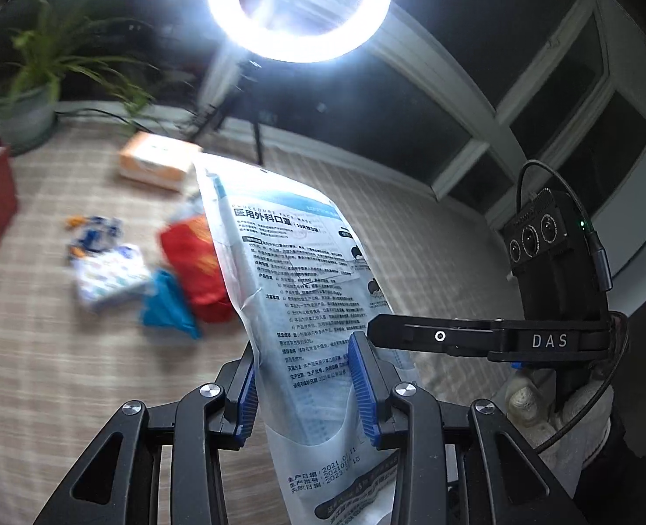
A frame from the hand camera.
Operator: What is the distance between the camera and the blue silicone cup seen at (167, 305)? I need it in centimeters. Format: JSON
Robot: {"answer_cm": 21.6}
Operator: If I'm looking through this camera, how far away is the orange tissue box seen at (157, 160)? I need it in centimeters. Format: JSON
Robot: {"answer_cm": 30.3}
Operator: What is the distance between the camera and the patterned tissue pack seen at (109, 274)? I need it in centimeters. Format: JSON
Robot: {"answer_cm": 19.9}
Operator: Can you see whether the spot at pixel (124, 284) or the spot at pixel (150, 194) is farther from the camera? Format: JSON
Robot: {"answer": "spot at pixel (150, 194)"}
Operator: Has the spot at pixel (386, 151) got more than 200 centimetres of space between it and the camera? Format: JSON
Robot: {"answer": false}
